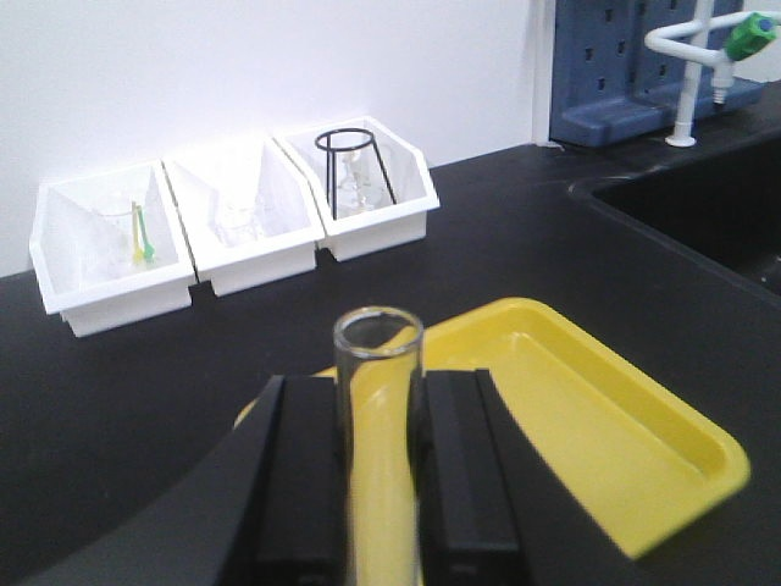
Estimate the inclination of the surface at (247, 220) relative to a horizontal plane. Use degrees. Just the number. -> 14
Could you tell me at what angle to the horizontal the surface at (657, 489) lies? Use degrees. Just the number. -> 2
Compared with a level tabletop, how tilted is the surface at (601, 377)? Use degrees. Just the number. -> 71
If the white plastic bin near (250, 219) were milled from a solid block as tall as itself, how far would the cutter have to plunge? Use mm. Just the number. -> 103
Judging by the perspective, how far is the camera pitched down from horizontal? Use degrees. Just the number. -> 35
